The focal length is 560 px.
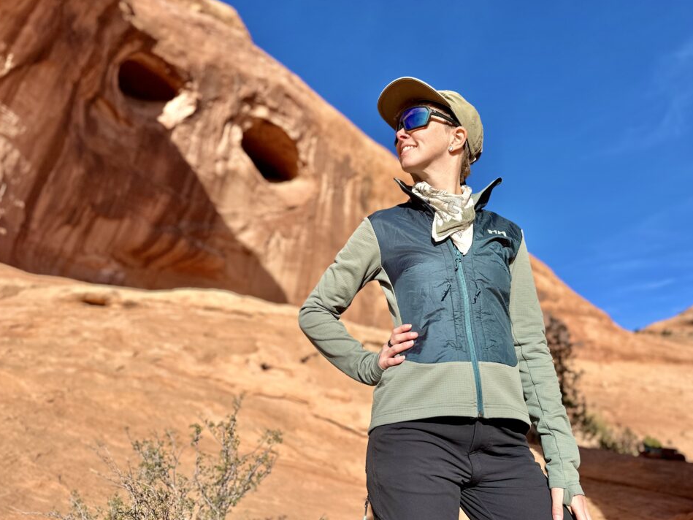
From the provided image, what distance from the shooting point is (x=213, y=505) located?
296 centimetres

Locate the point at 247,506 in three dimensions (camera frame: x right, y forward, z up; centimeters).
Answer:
(-74, 425, -186)

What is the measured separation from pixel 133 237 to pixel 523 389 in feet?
46.4

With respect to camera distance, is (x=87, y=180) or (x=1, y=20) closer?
(x=1, y=20)

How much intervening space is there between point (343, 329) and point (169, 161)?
14204 millimetres

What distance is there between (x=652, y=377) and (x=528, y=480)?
22.6 m

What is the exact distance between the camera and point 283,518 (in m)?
4.02

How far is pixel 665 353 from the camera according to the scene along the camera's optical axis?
2292 centimetres

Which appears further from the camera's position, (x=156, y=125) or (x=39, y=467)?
(x=156, y=125)

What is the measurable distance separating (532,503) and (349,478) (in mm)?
4709

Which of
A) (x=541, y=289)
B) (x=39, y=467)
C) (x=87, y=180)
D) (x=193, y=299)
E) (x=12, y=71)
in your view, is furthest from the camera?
(x=541, y=289)

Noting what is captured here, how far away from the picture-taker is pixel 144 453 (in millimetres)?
3264

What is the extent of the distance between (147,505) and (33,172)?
1065cm

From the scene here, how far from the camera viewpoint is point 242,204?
16519mm

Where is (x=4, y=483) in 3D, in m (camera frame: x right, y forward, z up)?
(-2.17, 3.58, -1.42)

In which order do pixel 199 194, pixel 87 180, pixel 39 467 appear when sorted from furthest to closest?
pixel 199 194 → pixel 87 180 → pixel 39 467

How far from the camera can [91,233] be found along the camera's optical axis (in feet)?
44.4

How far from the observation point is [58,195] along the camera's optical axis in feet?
40.4

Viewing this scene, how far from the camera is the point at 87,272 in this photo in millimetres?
13695

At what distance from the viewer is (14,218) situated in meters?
11.3

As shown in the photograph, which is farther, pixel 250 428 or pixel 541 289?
pixel 541 289

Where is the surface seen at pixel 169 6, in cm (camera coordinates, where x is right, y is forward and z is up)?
(-519, 1668, 746)

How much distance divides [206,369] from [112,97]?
9.35 m
